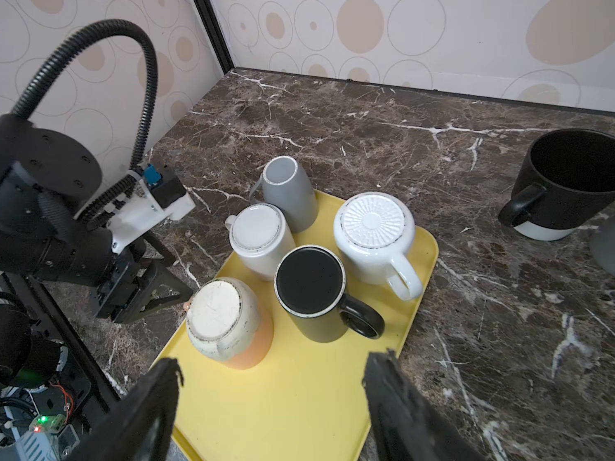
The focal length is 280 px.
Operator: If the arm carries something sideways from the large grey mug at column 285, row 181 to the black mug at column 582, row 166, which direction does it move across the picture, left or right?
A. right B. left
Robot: A. right
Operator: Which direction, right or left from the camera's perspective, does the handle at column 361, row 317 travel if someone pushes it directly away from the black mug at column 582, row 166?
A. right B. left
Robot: B. left
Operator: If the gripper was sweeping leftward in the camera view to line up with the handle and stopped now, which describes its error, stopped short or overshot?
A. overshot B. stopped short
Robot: A. overshot
